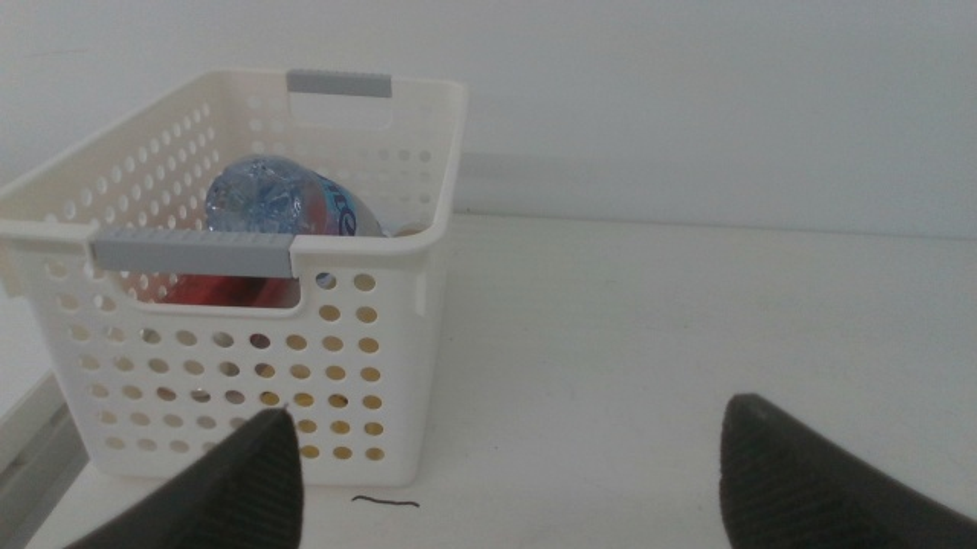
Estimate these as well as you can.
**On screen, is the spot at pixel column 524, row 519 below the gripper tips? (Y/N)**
Y.

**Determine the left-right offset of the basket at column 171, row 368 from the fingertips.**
Looks like 13.4 centimeters left.

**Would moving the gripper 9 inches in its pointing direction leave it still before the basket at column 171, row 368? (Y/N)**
N

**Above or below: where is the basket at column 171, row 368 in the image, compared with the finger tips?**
The basket at column 171, row 368 appears above the finger tips in the image.

